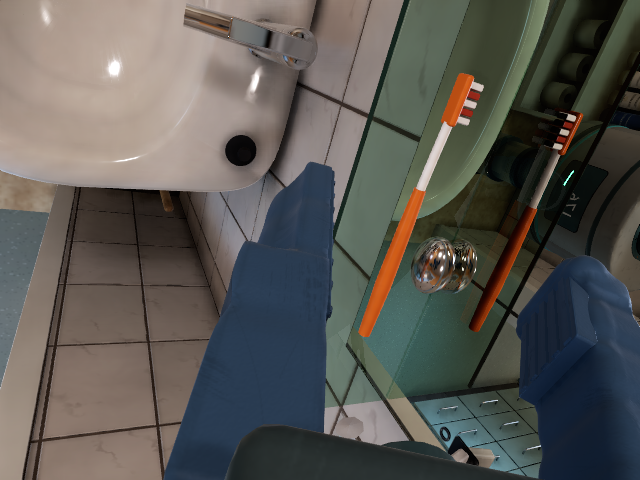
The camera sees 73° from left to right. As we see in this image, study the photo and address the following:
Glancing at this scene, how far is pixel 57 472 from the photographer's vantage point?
55.4 cm

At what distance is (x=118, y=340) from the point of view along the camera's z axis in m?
0.799

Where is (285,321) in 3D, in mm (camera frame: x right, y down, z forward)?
(-6, 15, 78)

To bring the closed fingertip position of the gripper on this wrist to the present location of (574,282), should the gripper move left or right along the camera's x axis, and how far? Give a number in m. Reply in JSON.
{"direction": "right", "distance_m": 0.077}

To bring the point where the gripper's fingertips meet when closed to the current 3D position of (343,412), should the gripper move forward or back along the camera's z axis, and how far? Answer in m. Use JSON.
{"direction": "forward", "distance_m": 0.336}

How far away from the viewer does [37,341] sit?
73.9 centimetres

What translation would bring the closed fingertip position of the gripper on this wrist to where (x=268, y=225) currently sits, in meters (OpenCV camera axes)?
(-0.016, 0.007, -0.029)

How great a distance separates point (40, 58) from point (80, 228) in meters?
0.618

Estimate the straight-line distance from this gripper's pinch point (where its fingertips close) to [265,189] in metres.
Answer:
0.615

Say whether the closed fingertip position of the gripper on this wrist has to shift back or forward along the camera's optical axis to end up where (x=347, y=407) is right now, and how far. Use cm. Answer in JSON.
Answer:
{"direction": "forward", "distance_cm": 32.6}

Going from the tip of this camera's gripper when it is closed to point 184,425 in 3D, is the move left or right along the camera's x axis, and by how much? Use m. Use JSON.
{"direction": "left", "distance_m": 0.019}

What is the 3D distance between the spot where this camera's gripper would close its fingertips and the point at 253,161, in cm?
55.2

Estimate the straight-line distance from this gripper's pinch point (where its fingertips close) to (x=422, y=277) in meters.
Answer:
0.183

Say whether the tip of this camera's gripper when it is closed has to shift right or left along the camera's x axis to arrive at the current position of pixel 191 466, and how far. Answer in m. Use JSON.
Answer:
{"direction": "left", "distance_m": 0.017}

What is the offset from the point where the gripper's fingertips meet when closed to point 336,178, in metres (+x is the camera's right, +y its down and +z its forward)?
(0.019, -0.065, 0.382)

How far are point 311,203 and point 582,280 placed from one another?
8.6cm

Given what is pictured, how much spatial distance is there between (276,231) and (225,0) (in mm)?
557

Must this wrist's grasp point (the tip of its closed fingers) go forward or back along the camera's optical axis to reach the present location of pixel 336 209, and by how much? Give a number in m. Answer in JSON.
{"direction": "forward", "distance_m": 0.377}

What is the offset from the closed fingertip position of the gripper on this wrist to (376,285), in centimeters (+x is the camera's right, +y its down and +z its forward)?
(3.8, 4.3, 14.8)

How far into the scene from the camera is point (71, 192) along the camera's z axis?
130.7 centimetres
